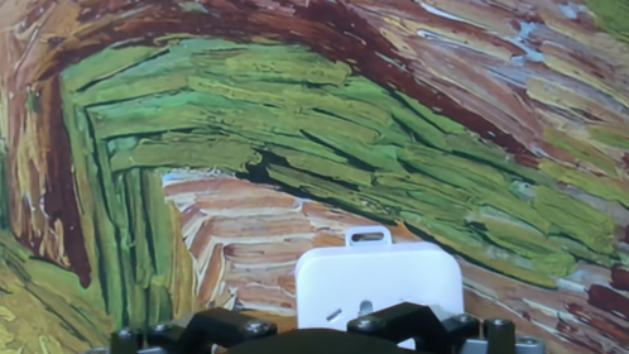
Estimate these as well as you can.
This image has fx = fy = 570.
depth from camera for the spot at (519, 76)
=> It's 10.8 inches away.
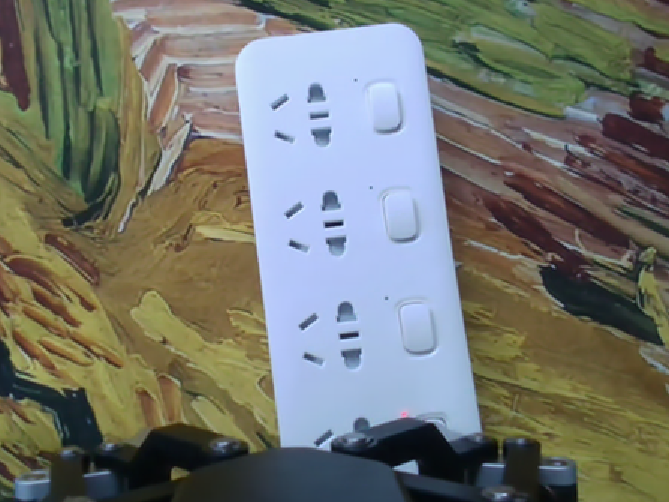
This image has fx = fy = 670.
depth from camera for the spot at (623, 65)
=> It's 11.5 inches away.
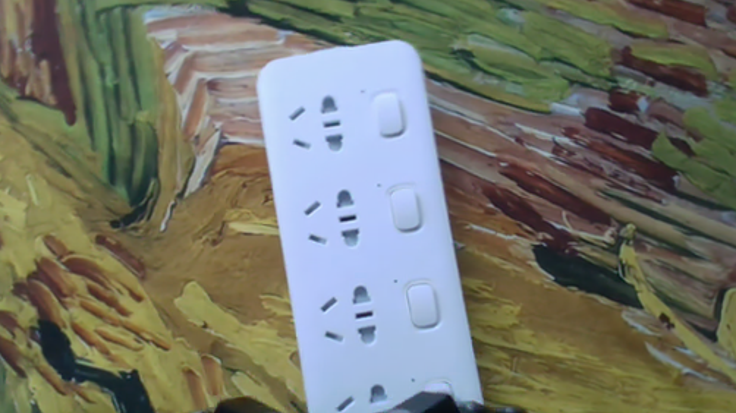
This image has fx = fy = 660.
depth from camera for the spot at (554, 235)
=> It's 12.3 inches away.
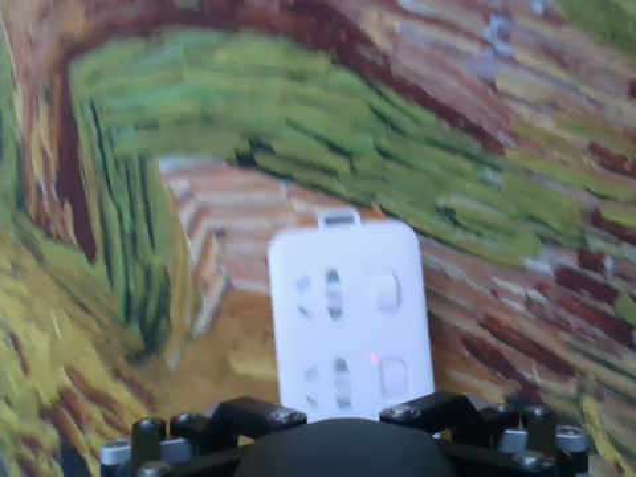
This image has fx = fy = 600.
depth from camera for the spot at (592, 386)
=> It's 12.0 inches away.
